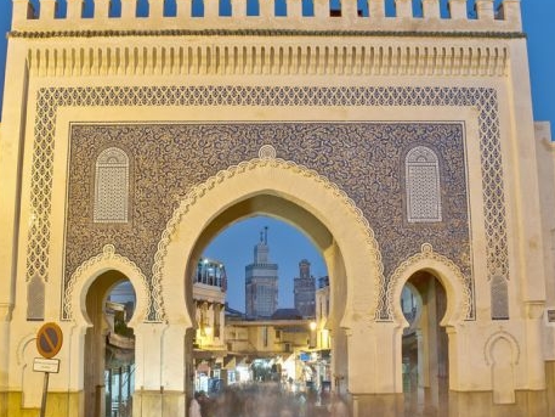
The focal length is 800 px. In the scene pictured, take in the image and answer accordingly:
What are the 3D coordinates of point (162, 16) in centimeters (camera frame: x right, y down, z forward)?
(-201, -334, 1387)

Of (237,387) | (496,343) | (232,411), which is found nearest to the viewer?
(496,343)

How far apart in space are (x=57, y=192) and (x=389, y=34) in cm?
630

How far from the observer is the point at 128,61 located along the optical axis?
1381cm

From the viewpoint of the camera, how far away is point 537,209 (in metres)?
13.5

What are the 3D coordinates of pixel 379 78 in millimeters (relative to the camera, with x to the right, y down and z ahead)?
(1783, -2272, 13954)

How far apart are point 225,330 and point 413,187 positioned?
1263 inches

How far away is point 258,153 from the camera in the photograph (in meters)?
13.6

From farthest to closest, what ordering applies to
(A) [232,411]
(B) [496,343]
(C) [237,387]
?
1. (C) [237,387]
2. (A) [232,411]
3. (B) [496,343]

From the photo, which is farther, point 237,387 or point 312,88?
point 237,387

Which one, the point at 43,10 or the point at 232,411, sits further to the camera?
the point at 232,411

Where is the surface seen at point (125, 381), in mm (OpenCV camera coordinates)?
(-4011, 4556, 20921)

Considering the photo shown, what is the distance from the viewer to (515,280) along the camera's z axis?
13417mm

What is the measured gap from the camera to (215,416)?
17579mm

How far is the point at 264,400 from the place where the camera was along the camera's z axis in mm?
20028

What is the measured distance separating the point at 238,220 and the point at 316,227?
1625 millimetres

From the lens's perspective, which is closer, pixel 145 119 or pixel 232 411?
pixel 145 119

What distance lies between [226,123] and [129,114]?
1685 mm

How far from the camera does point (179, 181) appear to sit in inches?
532

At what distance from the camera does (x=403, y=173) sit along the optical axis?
44.8 ft

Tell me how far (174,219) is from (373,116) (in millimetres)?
3866

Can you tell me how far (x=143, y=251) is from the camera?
1328 cm

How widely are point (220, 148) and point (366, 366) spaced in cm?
439
